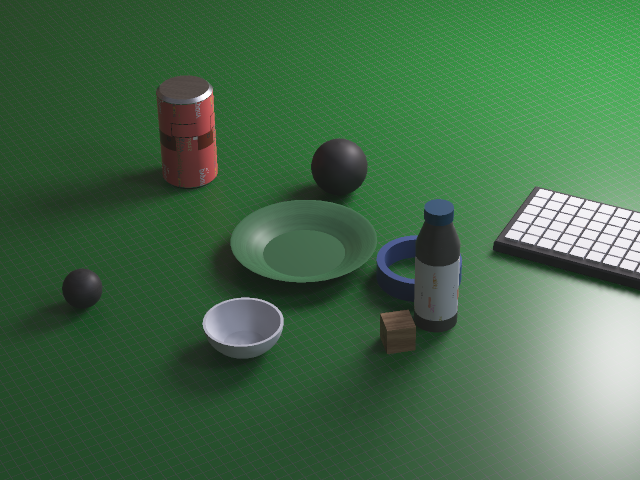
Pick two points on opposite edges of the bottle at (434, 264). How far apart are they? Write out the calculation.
True size ≈ 4.5 cm
Endpoints: (415, 264), (459, 266)
Size in pixels = √((459 − 415)² + (266 − 264)²) = 44 px
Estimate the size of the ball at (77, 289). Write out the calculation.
True size ≈ 4.2 cm
Endpoints: (62, 289), (102, 289)
Size in pixels = 102 − 62 = 40 px
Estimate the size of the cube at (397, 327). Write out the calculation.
True size ≈ 4.1 cm
Endpoints: (395, 311), (400, 351)
Size in pixels = √((400 − 395)² + (351 − 311)²) = 40 px
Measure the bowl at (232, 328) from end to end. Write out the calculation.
True size ≈ 8.3 cm
Endpoints: (203, 328), (282, 328)
Size in pixels = 282 − 203 = 79 px
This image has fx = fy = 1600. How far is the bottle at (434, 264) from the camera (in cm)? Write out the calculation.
Depth = focal length × true size / size in pixels = 1600 × 4.5 / 44 = 163.6 cm
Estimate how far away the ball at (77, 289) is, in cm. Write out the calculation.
Depth = focal length × true size / size in pixels = 1600 × 4.2 / 40 = 168.0 cm
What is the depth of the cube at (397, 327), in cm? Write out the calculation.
Depth = focal length × true size / size in pixels = 1600 × 4.1 / 40 = 164.0 cm
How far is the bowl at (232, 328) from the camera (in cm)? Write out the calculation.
Depth = focal length × true size / size in pixels = 1600 × 8.3 / 79 = 168.1 cm
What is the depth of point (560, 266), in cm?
176.4
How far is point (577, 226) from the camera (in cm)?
180.8
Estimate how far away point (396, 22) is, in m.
2.270
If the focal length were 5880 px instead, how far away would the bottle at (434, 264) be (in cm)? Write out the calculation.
Depth = focal length × true size / size in pixels = 5880 × 4.5 / 44 = 601.4 cm
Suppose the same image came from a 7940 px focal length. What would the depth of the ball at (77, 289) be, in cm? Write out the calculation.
Depth = focal length × true size / size in pixels = 7940 × 4.2 / 40 = 833.7 cm
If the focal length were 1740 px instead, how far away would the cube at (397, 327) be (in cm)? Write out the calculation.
Depth = focal length × true size / size in pixels = 1740 × 4.1 / 40 = 178.3 cm
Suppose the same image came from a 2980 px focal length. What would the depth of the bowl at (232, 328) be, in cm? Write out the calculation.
Depth = focal length × true size / size in pixels = 2980 × 8.3 / 79 = 313.1 cm
